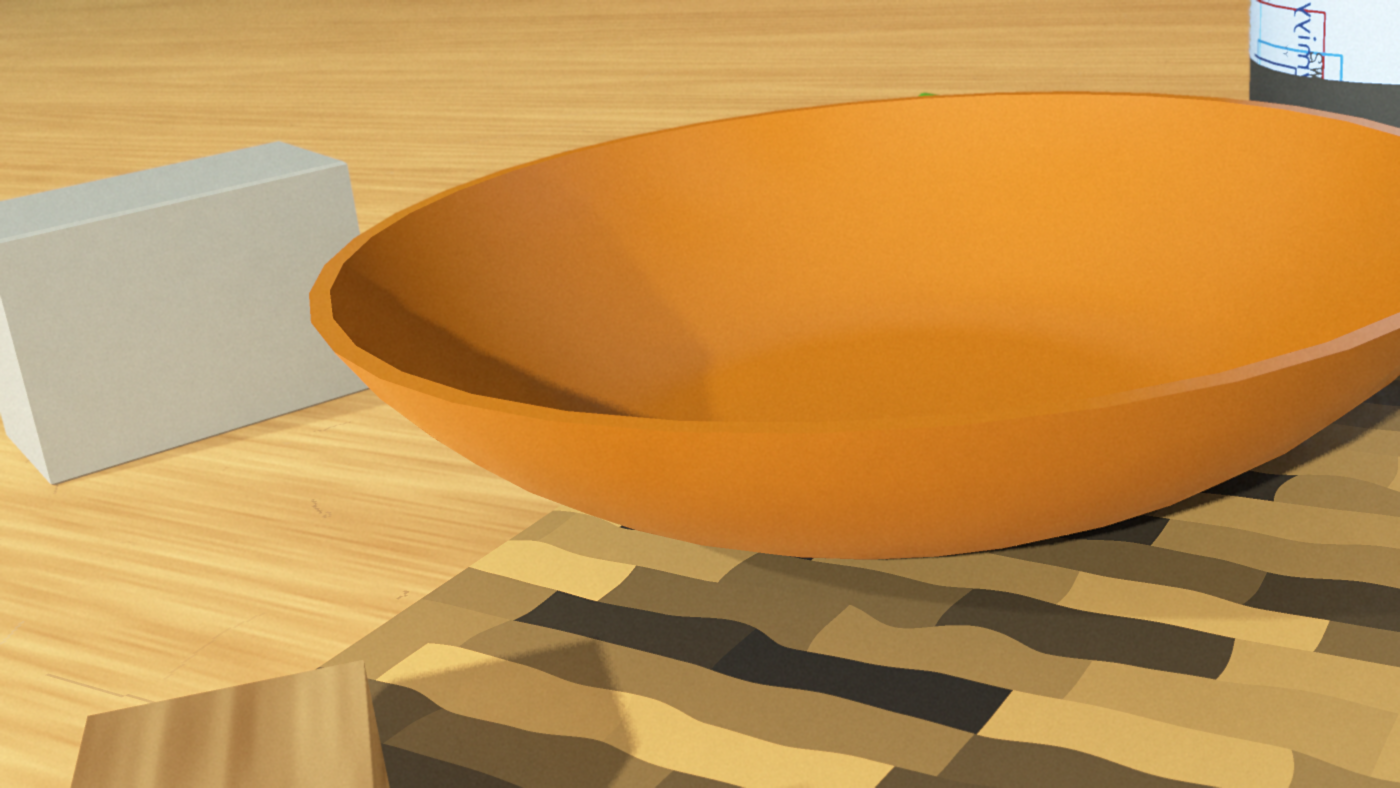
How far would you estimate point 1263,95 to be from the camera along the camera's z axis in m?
0.31

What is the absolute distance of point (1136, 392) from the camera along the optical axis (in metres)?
0.17

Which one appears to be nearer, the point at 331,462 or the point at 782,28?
the point at 331,462

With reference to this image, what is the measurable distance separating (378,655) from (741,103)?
1.153ft

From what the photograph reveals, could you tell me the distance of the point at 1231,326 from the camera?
0.26 metres

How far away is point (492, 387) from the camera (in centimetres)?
25.8

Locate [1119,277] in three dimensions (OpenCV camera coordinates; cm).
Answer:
(7.4, -2.1, 28.8)

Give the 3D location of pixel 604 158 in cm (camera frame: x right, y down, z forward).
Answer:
(-1.8, -4.5, 31.0)

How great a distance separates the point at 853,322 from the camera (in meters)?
0.30

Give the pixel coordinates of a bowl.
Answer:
(892, 314)

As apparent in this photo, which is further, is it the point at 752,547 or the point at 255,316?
the point at 255,316

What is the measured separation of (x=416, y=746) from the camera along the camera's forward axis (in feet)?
0.62

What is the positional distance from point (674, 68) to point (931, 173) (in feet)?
1.01

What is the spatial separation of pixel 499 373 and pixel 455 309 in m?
0.01

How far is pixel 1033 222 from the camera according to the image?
305 mm

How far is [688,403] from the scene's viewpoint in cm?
27.1

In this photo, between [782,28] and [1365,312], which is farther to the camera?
[782,28]

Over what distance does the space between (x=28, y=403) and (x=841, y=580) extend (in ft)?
0.47
